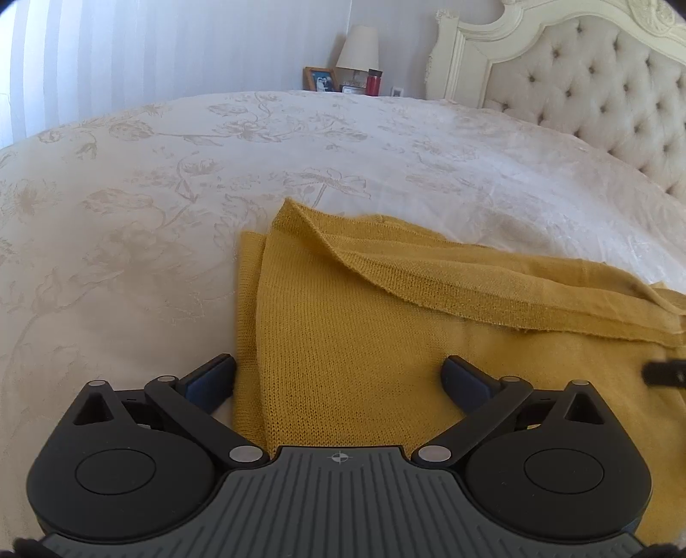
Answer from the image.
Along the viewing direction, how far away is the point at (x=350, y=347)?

12.3 centimeters, roughly.

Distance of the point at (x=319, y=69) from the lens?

Roughly 125.2 centimeters.

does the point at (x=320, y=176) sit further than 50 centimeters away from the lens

no

